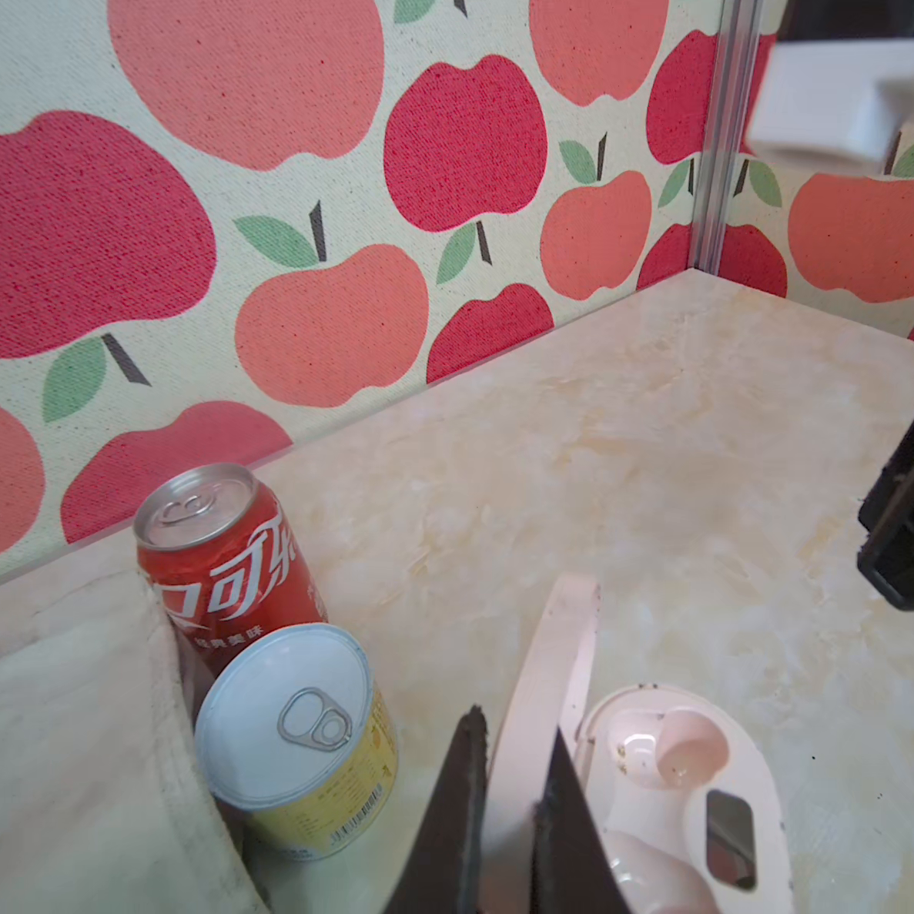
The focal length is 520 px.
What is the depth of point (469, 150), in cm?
50.0
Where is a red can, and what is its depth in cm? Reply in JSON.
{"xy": [221, 559], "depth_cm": 23.1}
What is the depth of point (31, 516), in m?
0.399
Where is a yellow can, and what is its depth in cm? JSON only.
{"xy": [298, 751], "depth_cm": 21.1}
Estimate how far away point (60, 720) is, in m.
0.239
